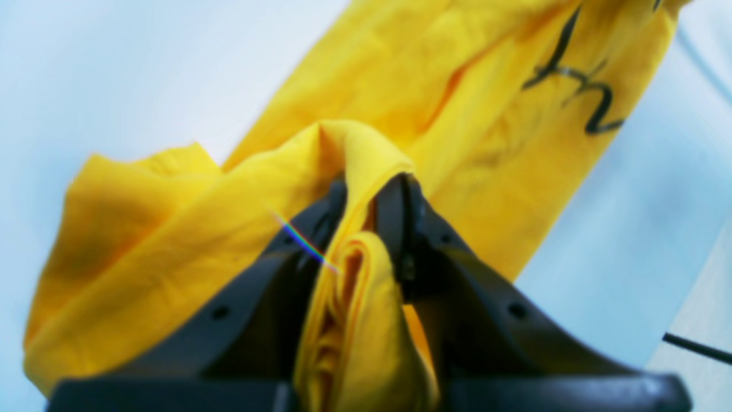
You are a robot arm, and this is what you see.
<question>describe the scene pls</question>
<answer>A dark gripper comes in from the bottom of the frame, with bunched yellow fabric at its fingers. The fabric has some dark line markings near the top right and lies over a pale, bluish-white surface. A thin dark cord-like thing shows at the right edge, and the image is a bit blurry.</answer>
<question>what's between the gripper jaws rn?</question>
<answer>a fold of yellow fabric</answer>
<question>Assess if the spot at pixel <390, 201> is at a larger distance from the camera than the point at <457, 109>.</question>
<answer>No.</answer>
